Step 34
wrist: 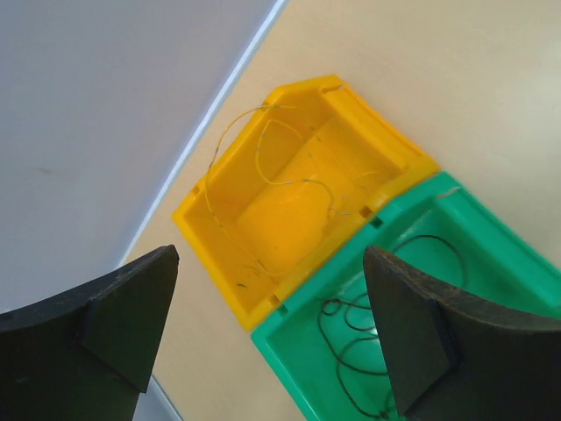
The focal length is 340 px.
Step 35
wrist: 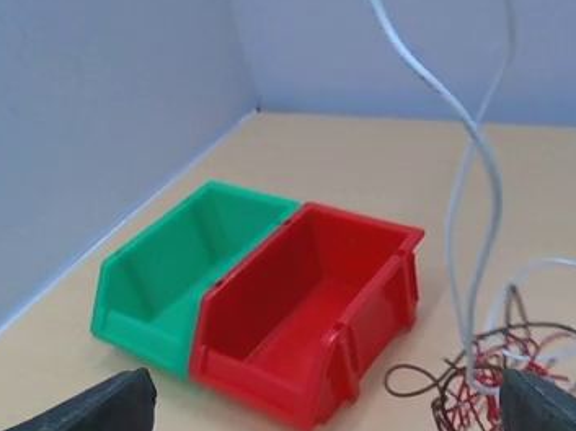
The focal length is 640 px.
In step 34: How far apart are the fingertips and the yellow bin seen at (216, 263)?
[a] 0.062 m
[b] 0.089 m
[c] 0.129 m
c
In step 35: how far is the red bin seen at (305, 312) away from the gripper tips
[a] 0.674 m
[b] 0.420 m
b
